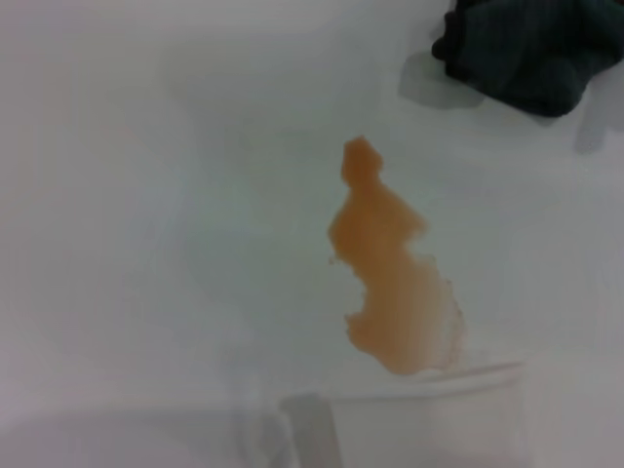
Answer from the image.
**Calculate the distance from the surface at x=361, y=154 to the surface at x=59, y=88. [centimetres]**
14.4 centimeters

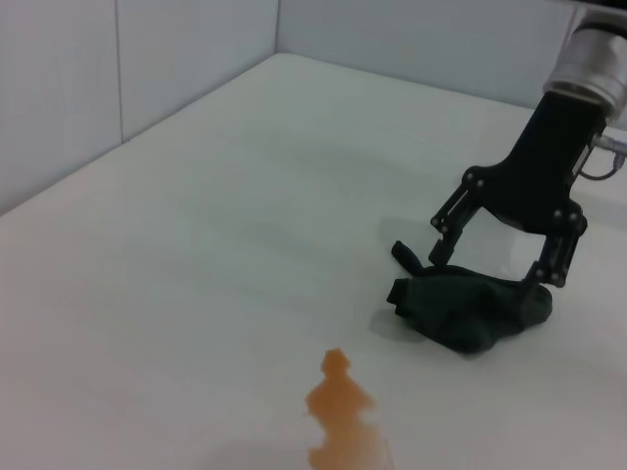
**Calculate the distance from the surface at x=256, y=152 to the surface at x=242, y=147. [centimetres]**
1.8 centimeters

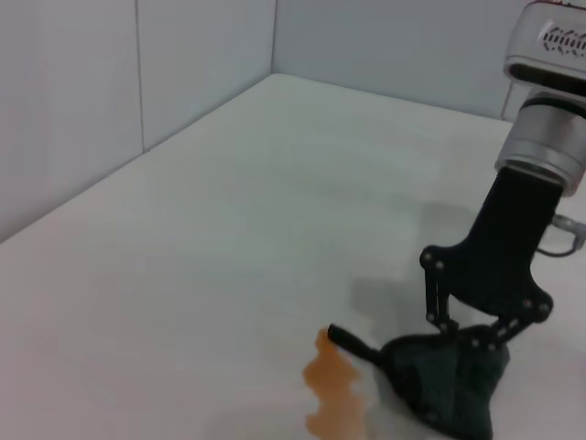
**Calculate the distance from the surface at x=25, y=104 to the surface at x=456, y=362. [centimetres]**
41.1 centimeters

